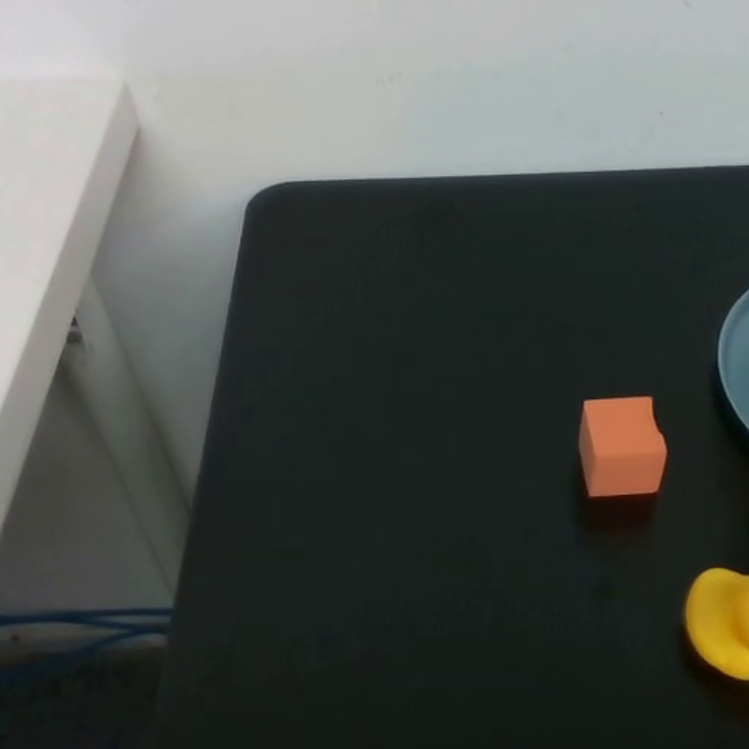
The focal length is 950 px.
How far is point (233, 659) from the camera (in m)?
0.474
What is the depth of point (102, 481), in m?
1.116
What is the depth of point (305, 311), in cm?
66.0
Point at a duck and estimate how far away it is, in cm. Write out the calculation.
Pixel: (727, 623)
Endpoints: (718, 672), (731, 570)
Apparent size = √((731 - 718)² + (672 - 570)²) = 103 px
Real size ≈ 5.3 cm
Distance = focal length × real size / apparent size = 950 × 5.3 / 103 = 48.9 cm
